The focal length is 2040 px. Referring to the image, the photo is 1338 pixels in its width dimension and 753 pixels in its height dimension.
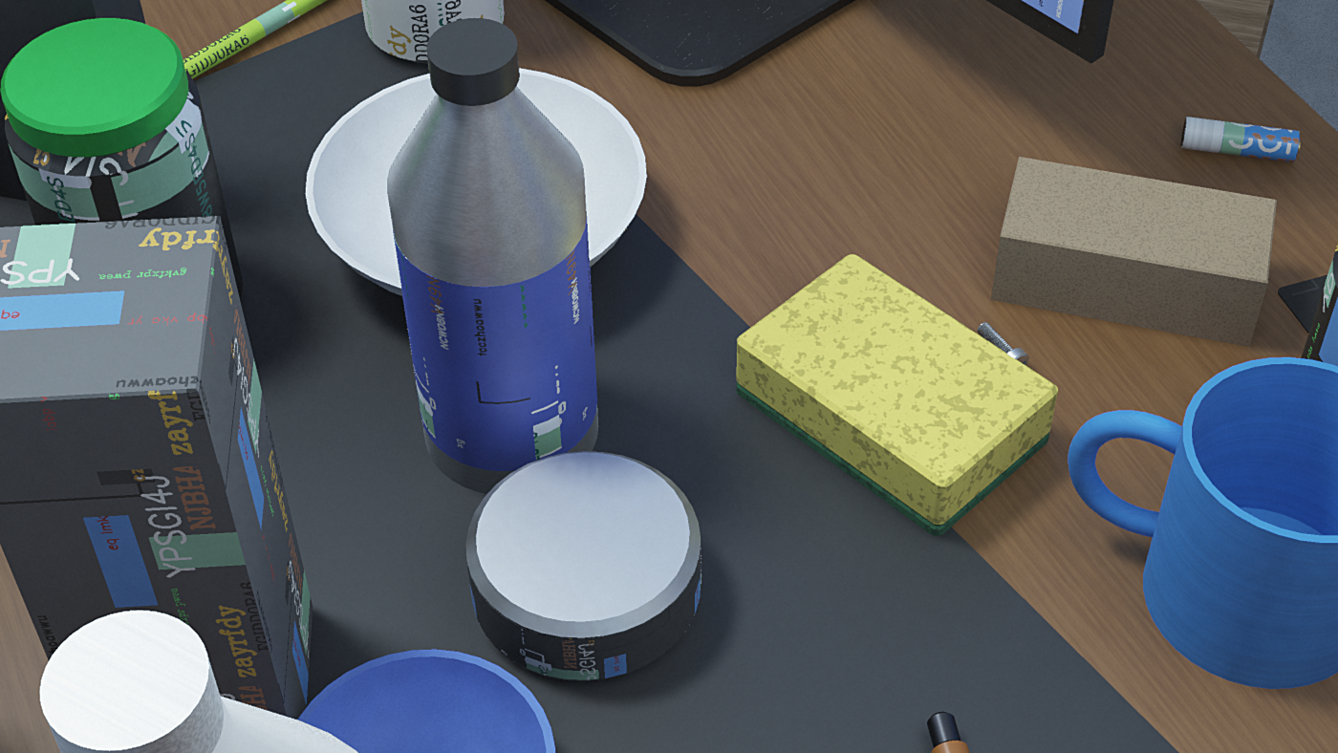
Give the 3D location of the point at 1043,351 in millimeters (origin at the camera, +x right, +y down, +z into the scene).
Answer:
(155, -10, 844)

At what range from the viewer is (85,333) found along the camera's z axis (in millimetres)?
578

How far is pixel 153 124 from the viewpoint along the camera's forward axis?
0.763 metres

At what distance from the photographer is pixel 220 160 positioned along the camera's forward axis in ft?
3.043

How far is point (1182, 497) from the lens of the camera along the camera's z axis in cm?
70.3

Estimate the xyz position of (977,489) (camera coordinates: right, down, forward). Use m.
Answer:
(0.117, 0.043, 0.779)

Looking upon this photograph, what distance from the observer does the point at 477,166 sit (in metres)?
0.686

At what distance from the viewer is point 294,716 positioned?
70.1cm

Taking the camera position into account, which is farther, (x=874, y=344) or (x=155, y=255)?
(x=874, y=344)

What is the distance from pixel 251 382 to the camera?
65.2 cm

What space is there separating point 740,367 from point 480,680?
177 millimetres

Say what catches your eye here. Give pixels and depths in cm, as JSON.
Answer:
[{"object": "battery", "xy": [1240, 139], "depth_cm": 91.3}, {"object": "bottle", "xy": [493, 266], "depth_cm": 70.2}]

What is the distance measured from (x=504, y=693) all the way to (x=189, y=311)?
19.6 centimetres

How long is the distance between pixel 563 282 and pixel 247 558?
16.2 centimetres

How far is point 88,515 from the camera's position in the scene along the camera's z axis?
600 mm

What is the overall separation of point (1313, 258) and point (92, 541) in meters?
0.533

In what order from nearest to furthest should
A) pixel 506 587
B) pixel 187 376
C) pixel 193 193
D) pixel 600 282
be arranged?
pixel 187 376 → pixel 506 587 → pixel 193 193 → pixel 600 282

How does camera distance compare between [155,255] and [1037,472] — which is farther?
[1037,472]
